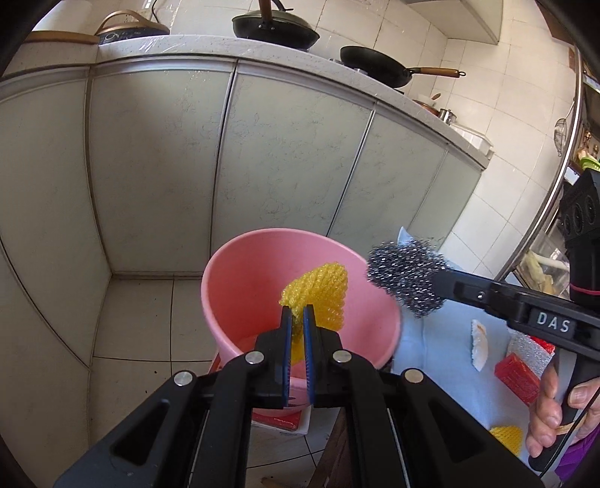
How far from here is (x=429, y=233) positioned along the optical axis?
1000 mm

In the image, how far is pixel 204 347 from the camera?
1.982 feet

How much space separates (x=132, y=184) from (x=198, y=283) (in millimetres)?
421

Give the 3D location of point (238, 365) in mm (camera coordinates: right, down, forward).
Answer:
(-21, 39, 74)

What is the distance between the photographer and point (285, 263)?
0.35m

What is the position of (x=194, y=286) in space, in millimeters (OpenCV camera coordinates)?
(-367, 113, 756)

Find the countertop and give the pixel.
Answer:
(210, 47)

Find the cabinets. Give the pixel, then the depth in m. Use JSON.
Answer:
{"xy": [161, 169], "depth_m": 0.485}

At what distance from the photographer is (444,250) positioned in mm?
1098

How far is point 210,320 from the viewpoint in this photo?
6.98 inches

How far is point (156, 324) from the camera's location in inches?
23.51

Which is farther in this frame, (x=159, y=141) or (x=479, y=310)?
(x=159, y=141)

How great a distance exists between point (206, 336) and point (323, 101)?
0.74 metres

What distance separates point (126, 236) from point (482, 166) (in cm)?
149.2

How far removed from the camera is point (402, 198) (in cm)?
79.7

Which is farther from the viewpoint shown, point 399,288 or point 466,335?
point 466,335

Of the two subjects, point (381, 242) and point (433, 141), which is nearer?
point (433, 141)

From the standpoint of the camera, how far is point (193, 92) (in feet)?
1.28

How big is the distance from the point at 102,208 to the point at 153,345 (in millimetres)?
427
